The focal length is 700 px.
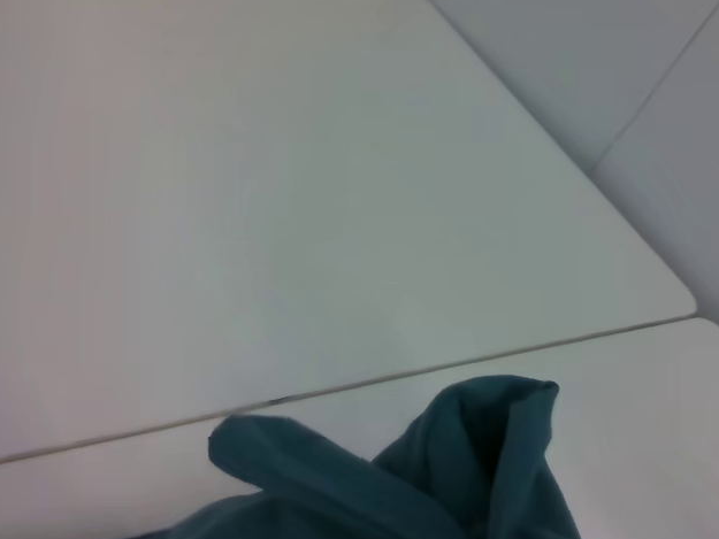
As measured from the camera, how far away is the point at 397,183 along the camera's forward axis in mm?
617

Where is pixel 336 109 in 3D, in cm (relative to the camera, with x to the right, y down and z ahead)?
(-2.2, -15.1, 66.4)

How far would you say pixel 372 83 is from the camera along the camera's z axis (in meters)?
0.729

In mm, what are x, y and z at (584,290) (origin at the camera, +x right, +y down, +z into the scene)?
(195, 18, 613)

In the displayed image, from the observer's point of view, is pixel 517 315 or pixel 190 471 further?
pixel 517 315

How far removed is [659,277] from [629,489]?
0.898ft

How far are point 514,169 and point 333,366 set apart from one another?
36.5 cm

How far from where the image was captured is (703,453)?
521 millimetres

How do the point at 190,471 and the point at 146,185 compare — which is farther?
the point at 146,185

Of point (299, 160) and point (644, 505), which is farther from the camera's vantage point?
point (299, 160)

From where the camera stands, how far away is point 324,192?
0.567m

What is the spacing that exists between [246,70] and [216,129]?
0.353 feet

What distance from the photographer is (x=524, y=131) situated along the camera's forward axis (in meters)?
0.789

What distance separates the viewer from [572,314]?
58.0 centimetres

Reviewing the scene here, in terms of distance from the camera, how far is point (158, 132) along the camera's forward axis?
537mm

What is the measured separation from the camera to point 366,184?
597 mm

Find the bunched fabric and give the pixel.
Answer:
(453,478)

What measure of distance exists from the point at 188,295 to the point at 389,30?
520mm
